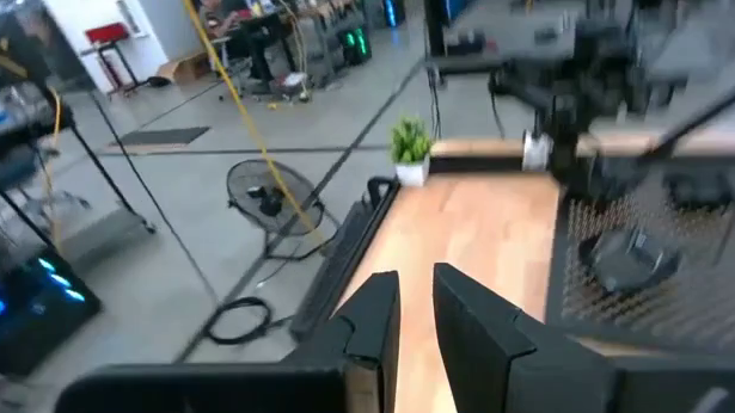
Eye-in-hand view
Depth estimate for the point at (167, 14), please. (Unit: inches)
233.9 inches
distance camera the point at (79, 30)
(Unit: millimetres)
5837 millimetres
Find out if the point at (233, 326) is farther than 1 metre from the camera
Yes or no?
yes
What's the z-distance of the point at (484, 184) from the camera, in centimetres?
88.4 centimetres
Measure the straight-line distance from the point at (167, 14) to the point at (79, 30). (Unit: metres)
1.299 metres
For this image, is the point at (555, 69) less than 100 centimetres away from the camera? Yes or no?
yes
